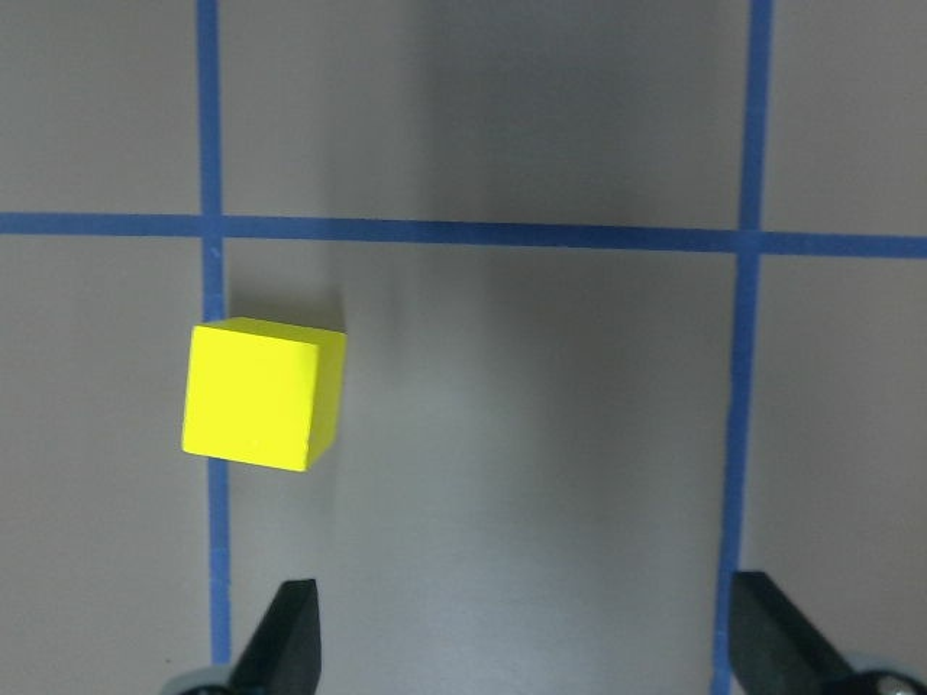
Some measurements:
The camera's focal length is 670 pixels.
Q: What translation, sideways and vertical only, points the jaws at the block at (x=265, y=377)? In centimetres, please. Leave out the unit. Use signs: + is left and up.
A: +9.0, +3.6
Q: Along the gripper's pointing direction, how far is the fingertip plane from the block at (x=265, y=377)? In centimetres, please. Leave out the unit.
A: 10.0
